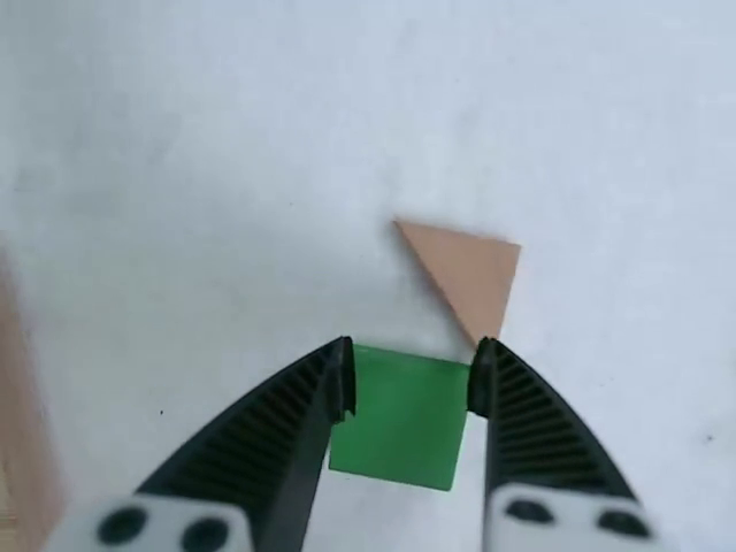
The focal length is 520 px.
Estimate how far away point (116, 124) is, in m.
0.14
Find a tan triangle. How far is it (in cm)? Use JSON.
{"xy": [466, 270], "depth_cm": 13.9}
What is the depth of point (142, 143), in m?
0.14
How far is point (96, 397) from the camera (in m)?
0.15
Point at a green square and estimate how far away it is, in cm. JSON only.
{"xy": [397, 414], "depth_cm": 14.3}
